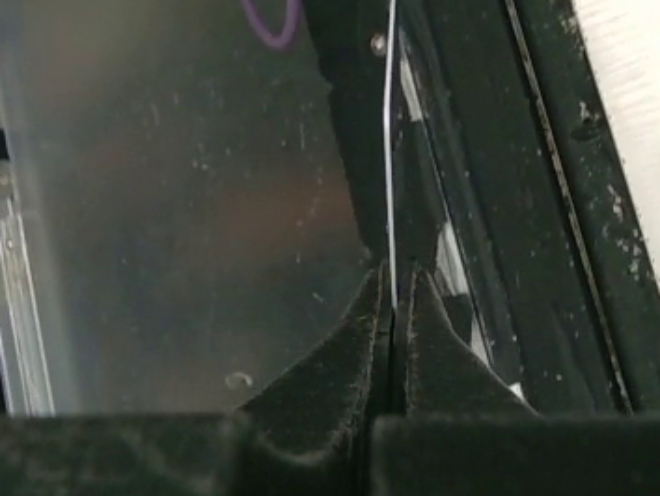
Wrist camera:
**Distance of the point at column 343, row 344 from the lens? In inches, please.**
I'd say 4.1 inches.

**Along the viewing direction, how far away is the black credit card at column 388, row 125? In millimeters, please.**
Looks like 407 millimeters.

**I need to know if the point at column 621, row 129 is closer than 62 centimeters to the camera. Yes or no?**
Yes.

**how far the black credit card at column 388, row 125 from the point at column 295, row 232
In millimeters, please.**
It's about 98 millimeters.

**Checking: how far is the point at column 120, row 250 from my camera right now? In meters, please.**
About 0.597 meters.

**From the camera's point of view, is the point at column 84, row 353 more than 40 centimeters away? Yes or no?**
Yes.

